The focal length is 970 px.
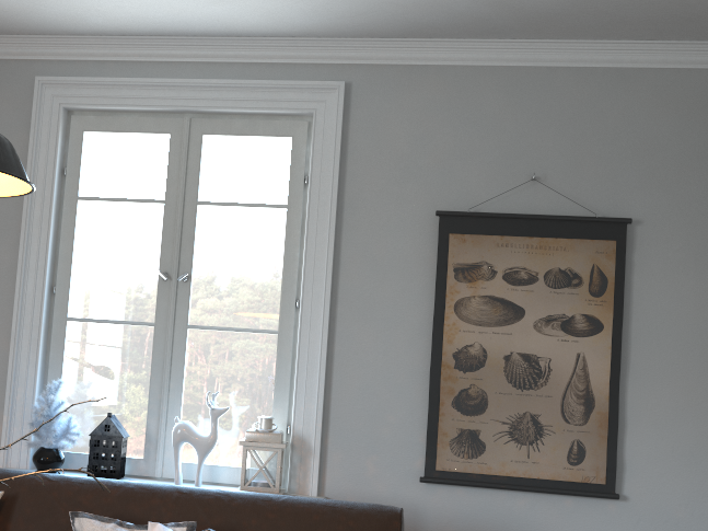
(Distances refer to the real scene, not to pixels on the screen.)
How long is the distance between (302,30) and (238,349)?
4.60ft

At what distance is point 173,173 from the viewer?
4362 millimetres

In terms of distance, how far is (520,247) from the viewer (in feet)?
13.4

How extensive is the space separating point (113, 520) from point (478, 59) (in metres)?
2.41

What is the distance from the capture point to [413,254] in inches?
164

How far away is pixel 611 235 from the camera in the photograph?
405 cm

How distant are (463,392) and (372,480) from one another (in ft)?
1.74

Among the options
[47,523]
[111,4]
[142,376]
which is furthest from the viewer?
[142,376]

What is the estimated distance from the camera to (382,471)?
4063mm

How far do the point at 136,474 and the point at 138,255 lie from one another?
98 cm

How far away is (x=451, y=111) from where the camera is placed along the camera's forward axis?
13.9ft

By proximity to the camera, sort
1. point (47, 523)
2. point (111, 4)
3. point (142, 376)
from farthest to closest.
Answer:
1. point (142, 376)
2. point (111, 4)
3. point (47, 523)

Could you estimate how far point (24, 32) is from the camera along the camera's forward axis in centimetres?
436

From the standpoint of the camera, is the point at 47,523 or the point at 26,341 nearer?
the point at 47,523

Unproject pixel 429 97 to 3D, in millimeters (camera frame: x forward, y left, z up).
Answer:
(4243, -322, 720)

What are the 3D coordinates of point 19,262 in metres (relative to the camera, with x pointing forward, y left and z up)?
(4.30, 1.51, 0.02)

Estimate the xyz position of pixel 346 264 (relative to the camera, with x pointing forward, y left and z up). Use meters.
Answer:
(4.19, 0.03, 0.00)

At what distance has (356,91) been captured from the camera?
14.0ft

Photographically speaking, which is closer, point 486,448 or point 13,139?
point 486,448

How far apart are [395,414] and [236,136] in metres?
1.42

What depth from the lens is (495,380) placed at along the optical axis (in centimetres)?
402

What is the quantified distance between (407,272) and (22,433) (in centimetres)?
185

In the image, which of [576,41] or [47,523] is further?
[576,41]
